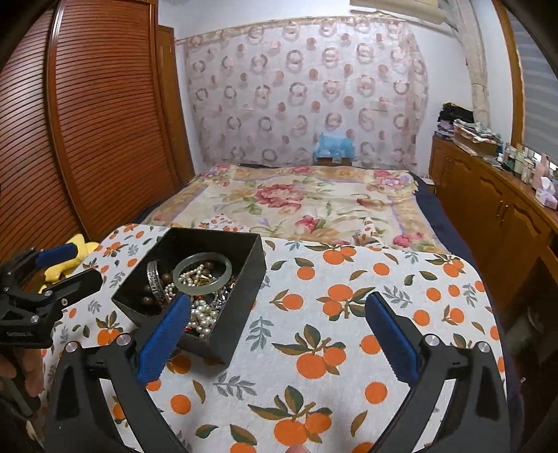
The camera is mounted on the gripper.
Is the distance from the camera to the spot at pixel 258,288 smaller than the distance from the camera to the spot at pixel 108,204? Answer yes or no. Yes
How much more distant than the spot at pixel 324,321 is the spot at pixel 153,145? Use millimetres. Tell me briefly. Depth difference is 822 millimetres.
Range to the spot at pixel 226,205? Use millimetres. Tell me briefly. Somewhere near 1048 millimetres.
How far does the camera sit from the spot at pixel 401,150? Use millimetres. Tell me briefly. 1639 millimetres.
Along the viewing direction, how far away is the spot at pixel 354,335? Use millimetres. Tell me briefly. Close to 181 millimetres.
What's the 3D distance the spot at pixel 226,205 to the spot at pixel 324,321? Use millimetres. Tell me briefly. ~934 millimetres
